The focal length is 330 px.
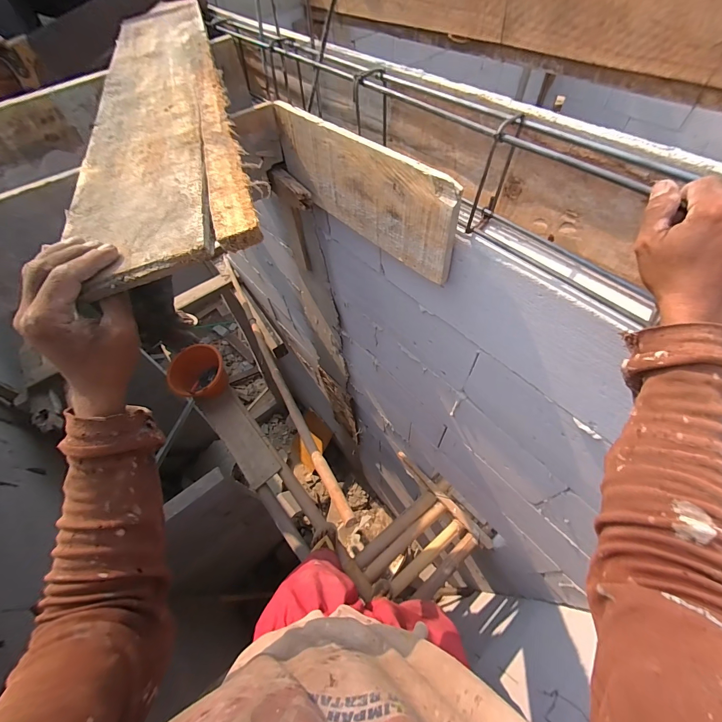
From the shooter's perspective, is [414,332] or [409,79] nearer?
[409,79]

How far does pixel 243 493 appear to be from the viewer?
1.858 metres

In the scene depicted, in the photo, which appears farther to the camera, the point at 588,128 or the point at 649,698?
the point at 588,128

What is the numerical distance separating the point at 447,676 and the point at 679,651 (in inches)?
9.44

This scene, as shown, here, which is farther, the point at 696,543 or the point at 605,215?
the point at 605,215

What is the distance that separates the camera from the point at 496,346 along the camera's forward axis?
0.600 metres

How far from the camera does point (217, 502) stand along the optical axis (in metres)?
1.686

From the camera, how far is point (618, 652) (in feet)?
0.730

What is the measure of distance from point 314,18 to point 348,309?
4.790 feet

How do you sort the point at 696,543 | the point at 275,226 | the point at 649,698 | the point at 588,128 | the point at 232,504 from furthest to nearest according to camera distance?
1. the point at 232,504
2. the point at 275,226
3. the point at 588,128
4. the point at 696,543
5. the point at 649,698

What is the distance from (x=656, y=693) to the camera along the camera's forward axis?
193mm

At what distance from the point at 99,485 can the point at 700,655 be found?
1.498 feet

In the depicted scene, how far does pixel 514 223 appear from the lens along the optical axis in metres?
0.511

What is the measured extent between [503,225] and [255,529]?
227.1 cm

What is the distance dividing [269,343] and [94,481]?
1.541 meters

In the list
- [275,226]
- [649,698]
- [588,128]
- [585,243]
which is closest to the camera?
[649,698]

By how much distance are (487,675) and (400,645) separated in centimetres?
108.0

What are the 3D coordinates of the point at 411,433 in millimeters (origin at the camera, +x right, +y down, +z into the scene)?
(196, 280, 1272)

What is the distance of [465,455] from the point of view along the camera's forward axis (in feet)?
3.292

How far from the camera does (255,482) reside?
136.9 centimetres

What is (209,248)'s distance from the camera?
0.274 metres

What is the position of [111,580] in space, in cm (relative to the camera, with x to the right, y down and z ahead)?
(-22.4, 19.8, 29.6)

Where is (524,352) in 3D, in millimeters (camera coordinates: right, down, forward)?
(276, -14, 554)
